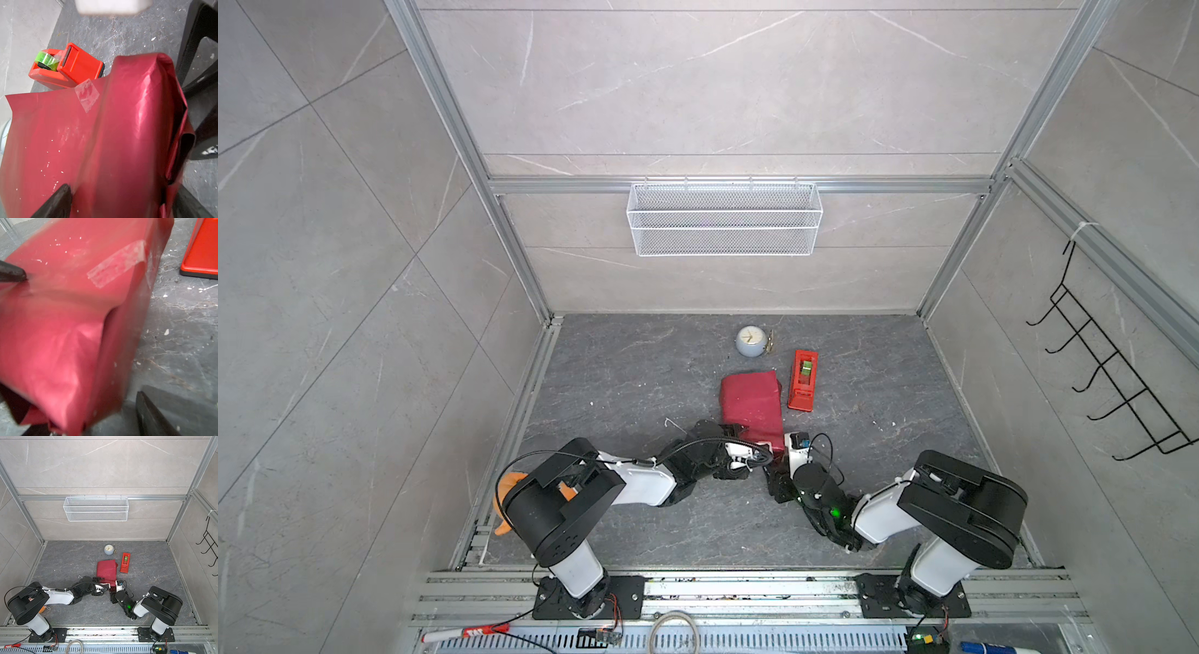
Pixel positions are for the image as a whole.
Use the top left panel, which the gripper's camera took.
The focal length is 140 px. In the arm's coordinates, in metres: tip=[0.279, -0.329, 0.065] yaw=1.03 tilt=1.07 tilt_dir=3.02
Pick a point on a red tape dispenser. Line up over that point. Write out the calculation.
Red tape dispenser: pixel (70, 65)
Going straight down, the gripper lands at: (120, 194)
Offset right in the image ≈ -0.087 m
Offset up in the image ≈ 0.159 m
Image right, in the arm's axes = (cos(yaw), sin(yaw)) = (cos(1.03), sin(1.03)) = (0.515, 0.857)
Image up, in the arm's axes = (-sin(yaw), cos(yaw)) = (-0.857, 0.515)
Move = offset right × image right + offset up × image up = -0.087 × (0.515, 0.857) + 0.159 × (-0.857, 0.515) = (-0.181, 0.007) m
Target = tip + move = (0.279, -0.329) + (-0.181, 0.007) = (0.098, -0.322) m
Length of the move = √((-0.181)² + 0.007²) = 0.181 m
Already lined up (within 0.02 m)? 0.181 ≥ 0.02, so no
